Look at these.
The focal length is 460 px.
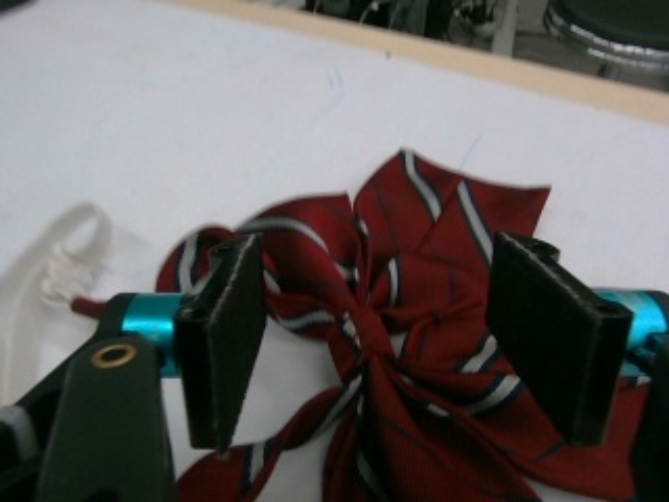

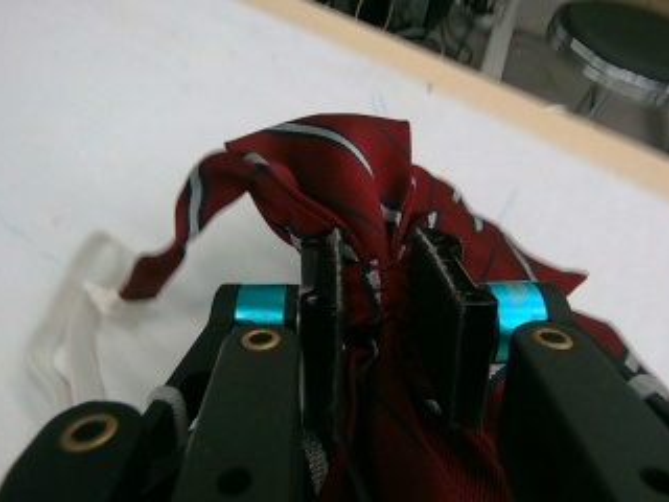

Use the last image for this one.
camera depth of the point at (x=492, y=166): 22.6 centimeters
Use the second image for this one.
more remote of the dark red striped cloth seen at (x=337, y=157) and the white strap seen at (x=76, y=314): The white strap
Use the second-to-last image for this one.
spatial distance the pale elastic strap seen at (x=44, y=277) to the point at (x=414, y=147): 15.2 centimeters
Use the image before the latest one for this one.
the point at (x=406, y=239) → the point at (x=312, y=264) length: 3.6 centimeters
